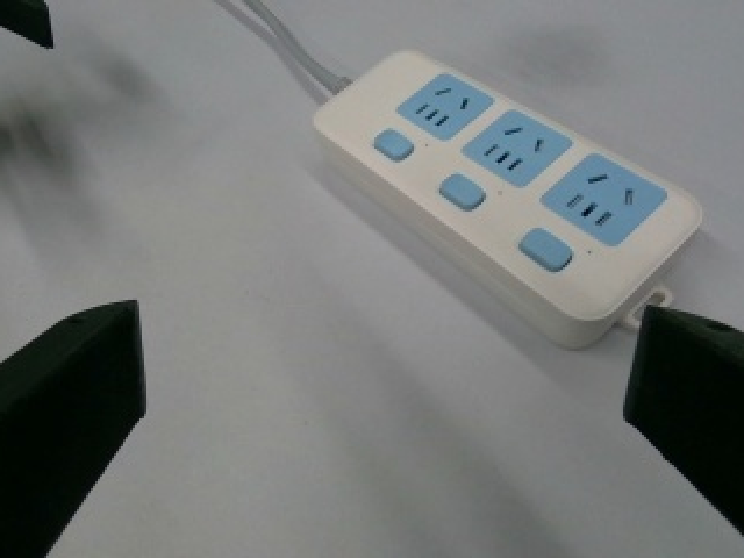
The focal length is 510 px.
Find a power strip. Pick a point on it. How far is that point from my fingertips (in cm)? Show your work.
Where the fingertips would meet: at (371, 308), depth ≈ 11.2 cm
Power strip: at (508, 189), depth ≈ 20.6 cm
Ahead = object depth - fingertip depth = 20.6 - 11.2 = 9.4 cm
Right of the fingertips ≈ 6.3 cm
Down from the fingertips ≈ -4.3 cm
Distance = √(ahead² + right² + down²) = √(9.4² + 6.3² + (-4.3)²) = 12.1 cm
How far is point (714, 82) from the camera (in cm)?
24.5
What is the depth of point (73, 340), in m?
0.075
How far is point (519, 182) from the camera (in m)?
0.207
